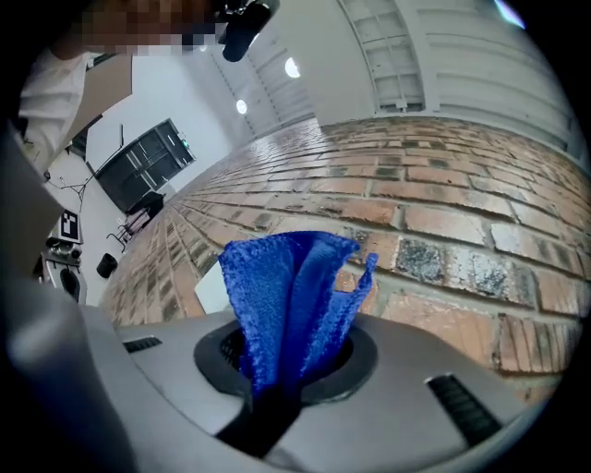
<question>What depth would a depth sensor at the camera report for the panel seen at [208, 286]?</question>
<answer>Looking through the camera, the panel seen at [208, 286] is about 18.3 centimeters away.</answer>
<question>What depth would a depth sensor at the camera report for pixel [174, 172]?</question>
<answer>Looking through the camera, pixel [174, 172] is about 301.7 centimeters away.</answer>
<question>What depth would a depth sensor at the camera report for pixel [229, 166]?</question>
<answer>Looking through the camera, pixel [229, 166] is about 111.4 centimeters away.</answer>
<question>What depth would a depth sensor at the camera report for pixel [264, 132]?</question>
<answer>Looking through the camera, pixel [264, 132] is about 353.0 centimeters away.</answer>
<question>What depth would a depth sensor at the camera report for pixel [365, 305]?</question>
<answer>Looking through the camera, pixel [365, 305] is about 10.8 centimeters away.</answer>
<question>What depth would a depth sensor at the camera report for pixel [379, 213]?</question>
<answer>Looking through the camera, pixel [379, 213] is about 16.9 centimeters away.</answer>
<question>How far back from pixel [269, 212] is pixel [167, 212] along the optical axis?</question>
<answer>From the camera, pixel [167, 212] is more distant than pixel [269, 212] by 84.8 centimeters.</answer>
